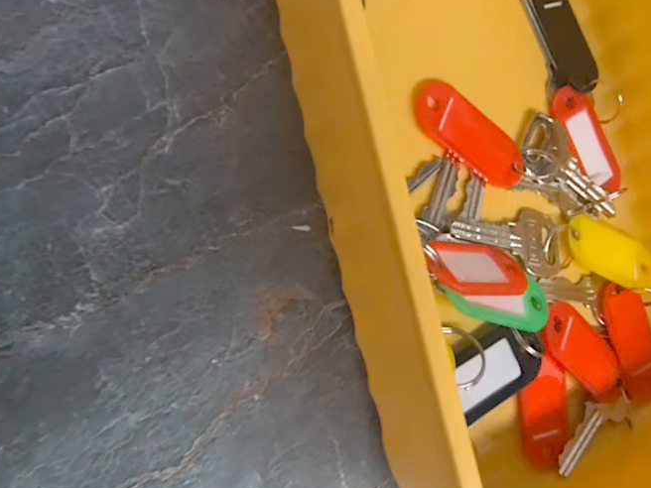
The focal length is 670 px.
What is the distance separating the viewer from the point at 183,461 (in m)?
0.193

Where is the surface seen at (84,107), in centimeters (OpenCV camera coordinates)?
(-6.3, -3.5, 19.5)

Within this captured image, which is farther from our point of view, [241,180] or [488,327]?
[488,327]

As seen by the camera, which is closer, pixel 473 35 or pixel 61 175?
pixel 61 175

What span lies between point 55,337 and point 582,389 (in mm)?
182

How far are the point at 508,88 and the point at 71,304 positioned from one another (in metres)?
0.168

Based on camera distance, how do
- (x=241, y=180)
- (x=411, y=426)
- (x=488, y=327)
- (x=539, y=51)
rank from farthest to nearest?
(x=539, y=51), (x=488, y=327), (x=241, y=180), (x=411, y=426)

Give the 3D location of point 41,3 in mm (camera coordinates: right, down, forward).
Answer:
(-74, -60, 195)

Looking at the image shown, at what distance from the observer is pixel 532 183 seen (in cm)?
25.0

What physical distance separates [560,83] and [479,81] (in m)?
0.041

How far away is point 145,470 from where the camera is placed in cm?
19.0

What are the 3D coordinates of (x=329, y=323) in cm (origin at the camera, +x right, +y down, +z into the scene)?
(0.3, 2.4, 21.5)

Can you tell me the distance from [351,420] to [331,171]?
7.5 cm

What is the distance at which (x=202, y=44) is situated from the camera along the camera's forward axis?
0.211 meters

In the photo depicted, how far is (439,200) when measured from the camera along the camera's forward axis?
0.760 feet

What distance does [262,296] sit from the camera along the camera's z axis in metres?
0.208

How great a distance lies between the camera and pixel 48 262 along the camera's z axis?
0.614 ft

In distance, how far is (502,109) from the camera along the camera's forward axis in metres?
0.252

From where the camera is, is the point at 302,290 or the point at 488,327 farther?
the point at 488,327

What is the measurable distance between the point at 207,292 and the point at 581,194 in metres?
0.152

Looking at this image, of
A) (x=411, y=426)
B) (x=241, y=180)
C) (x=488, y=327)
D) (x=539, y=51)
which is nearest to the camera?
(x=411, y=426)

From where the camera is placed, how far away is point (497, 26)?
256 mm
